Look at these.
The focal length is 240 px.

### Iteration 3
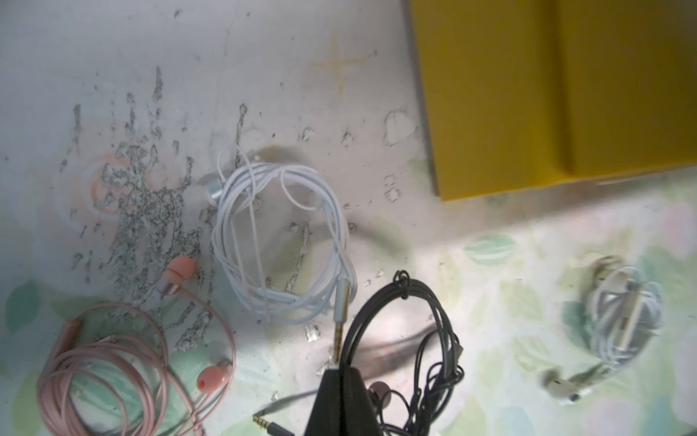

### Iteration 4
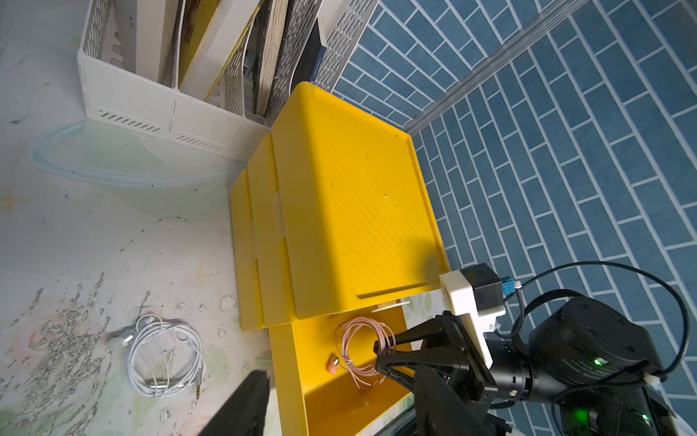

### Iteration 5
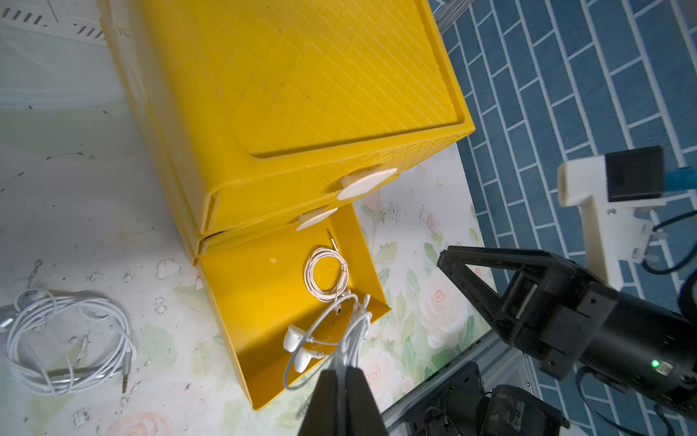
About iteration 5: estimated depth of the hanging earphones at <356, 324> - 10.1 cm
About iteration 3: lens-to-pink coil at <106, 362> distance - 13.4 cm
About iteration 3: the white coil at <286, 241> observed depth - 14.2 cm
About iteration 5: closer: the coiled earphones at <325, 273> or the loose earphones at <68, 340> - the loose earphones
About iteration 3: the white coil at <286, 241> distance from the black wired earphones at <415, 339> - 9.9 cm
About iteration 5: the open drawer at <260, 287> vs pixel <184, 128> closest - pixel <184, 128>
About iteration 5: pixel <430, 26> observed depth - 16.7 cm
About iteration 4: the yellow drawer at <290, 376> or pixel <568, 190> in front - the yellow drawer at <290, 376>
